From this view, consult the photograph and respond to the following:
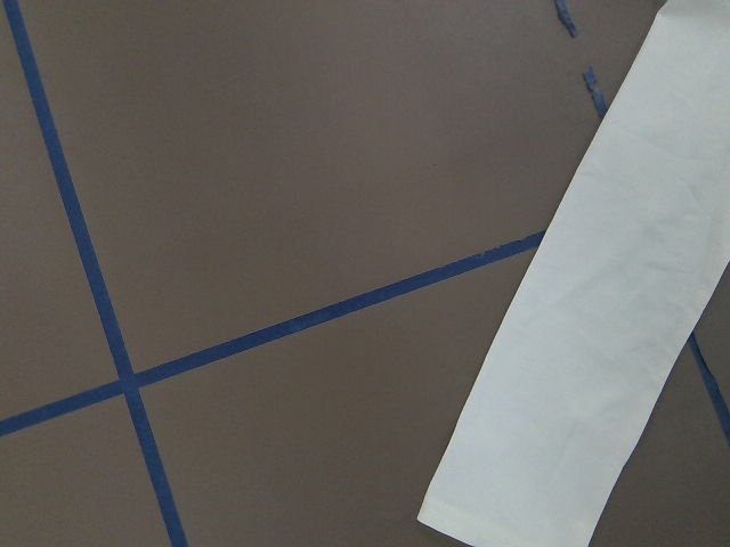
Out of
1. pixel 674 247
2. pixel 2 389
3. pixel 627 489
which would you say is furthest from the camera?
pixel 674 247

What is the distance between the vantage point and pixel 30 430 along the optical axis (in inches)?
13.57

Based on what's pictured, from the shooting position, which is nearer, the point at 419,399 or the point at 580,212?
the point at 419,399

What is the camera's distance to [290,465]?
1.180 feet

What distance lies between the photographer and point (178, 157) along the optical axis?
0.375 meters

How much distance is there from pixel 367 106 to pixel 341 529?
0.984ft

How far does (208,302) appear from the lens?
1.201ft

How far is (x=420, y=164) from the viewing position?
392mm

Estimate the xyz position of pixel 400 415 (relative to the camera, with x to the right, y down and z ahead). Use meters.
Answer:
(0.025, 0.097, 0.372)

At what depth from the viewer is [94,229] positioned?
364 mm

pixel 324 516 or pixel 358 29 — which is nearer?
pixel 324 516

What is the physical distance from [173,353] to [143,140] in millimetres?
151

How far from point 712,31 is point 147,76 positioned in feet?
1.474

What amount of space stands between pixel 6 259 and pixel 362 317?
9.60 inches

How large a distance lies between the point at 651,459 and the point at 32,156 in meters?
0.488

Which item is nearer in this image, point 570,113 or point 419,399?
point 419,399

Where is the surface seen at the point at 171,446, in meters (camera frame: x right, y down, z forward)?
(-0.129, 0.113, 0.353)

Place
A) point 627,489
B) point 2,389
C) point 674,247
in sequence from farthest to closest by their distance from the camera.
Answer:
point 674,247
point 627,489
point 2,389

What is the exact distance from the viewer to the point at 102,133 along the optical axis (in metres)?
0.372

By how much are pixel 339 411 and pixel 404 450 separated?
2.08 inches

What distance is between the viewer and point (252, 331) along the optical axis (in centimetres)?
36.7

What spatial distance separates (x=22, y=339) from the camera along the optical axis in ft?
1.152

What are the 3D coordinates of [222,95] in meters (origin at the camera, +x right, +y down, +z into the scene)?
(-0.103, -0.131, 0.383)
